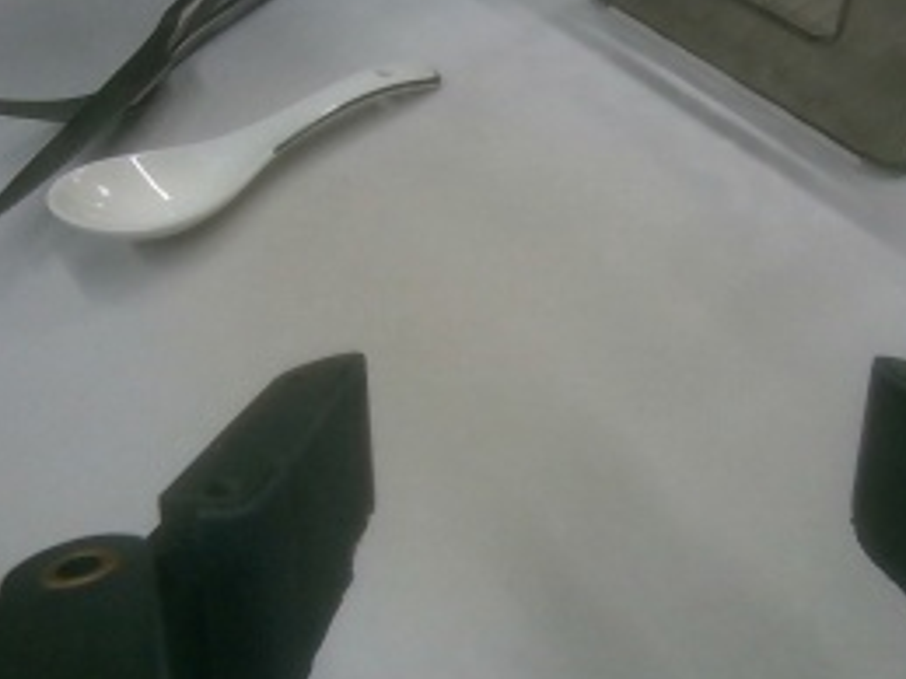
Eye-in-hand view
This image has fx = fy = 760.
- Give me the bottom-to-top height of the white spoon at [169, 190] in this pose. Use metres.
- 0.022 m
